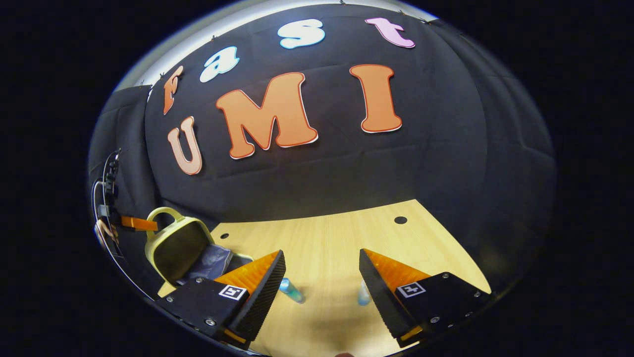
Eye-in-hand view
| sensor-to-pixel (269, 159) distance | 58 centimetres |
| range to the table @ (327, 233) | 59 centimetres |
| pixel (241, 269) or pixel (206, 112) in front | pixel (241, 269) |
| pixel (303, 191) → the table @ (327, 233) length | 21 centimetres |
| depth reading for pixel (218, 164) | 59 centimetres |
| 3D distance between pixel (269, 159) and pixel (206, 112) | 38 centimetres |
| proximity winner pixel (279, 185) vs pixel (400, 145) | pixel (400, 145) |
